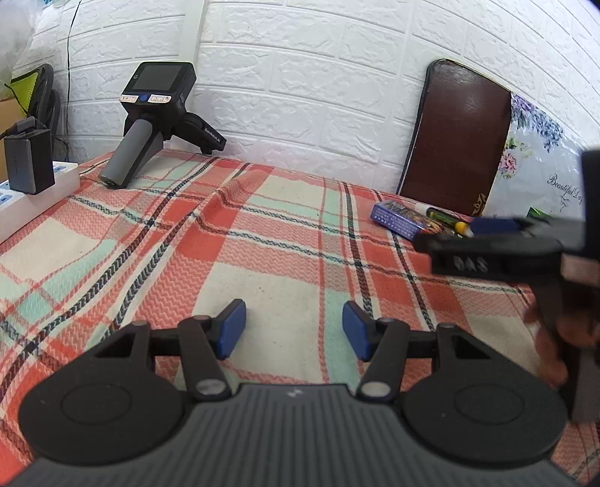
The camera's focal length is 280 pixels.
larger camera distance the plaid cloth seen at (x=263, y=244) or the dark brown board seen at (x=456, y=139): The dark brown board
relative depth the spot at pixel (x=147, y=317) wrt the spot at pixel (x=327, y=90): -9.5 in
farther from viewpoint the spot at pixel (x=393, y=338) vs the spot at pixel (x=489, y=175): The spot at pixel (x=489, y=175)
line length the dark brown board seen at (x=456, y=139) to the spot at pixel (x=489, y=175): 3.7 in
